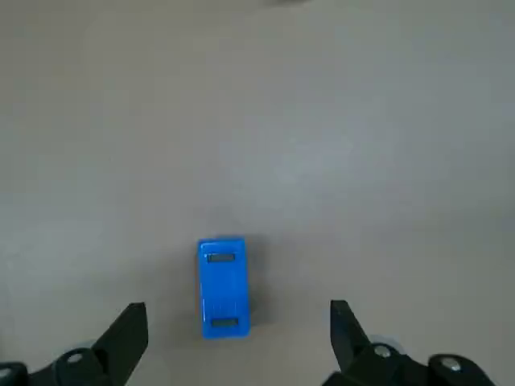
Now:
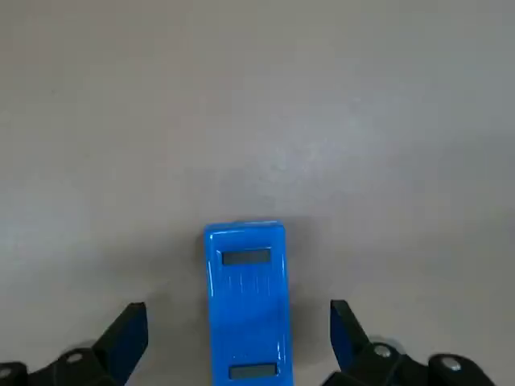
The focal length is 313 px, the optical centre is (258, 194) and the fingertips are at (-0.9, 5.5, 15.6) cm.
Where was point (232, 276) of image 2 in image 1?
[214, 270]
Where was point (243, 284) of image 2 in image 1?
[221, 276]
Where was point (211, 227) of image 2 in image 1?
[201, 240]
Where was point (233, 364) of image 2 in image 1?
[213, 318]
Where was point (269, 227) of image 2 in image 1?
[236, 240]
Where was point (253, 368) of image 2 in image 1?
[224, 321]
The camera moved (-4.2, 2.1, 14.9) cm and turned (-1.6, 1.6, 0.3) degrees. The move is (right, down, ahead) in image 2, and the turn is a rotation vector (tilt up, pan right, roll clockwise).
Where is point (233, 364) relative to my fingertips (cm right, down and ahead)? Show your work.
Match in image 1: (213, 318)
Lens distortion: small
With the camera's turn undone = (213, 318) rotated by (1.6, -1.6, -0.3) degrees = (205, 309)
Shift in y = 309 - 364 = -55 px
Pixels from centre = 309 - 194 = 115 px
Depth = (focal length · move down - pixels from centre · move ahead) / shift = (313 · 2.1 - 115 · 14.9) / (-55) = (657.3 - 1713.5) / (-55) = -1056.2 / (-55) = 19.2 cm
Right of the camera = (x - centre x) · depth / focal length = (233 - 258) · 19.2 / 313 = -1.5 cm
Down from the camera = (y - centre y) · depth / focal length = (364 - 194) · 19.2 / 313 = 10.4 cm
From the fingertips = (right, down, depth) - fingertips = (-1.5, 10.4, 19.2) - (-0.9, 5.5, 15.6) = (-0.6, 4.9, 3.6) cm
Between the fingers? no
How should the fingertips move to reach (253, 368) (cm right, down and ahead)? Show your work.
Match in image 1: (224, 321)
Lens distortion: small
With the camera's turn undone = (224, 321) rotated by (1.6, -1.6, -0.3) degrees = (216, 312)
Shift in y = 312 - 368 = -56 px
Pixels from centre = 312 - 194 = 118 px
Depth = (focal length · move down - pixels from centre · move ahead) / shift = (313 · 2.1 - 118 · 14.9) / (-56) = (657.3 - 1758.2) / (-56) = -1100.9 / (-56) = 19.7 cm
Right of the camera = (x - centre x) · depth / focal length = (253 - 258) · 19.7 / 313 = -0.3 cm
Down from the camera = (y - centre y) · depth / focal length = (368 - 194) · 19.7 / 313 = 11.0 cm
From the fingertips = (right, down, depth) - fingertips = (-0.3, 11.0, 19.7) - (-0.9, 5.5, 15.6) = (0.6, 5.5, 4.1) cm
Between the fingers? no
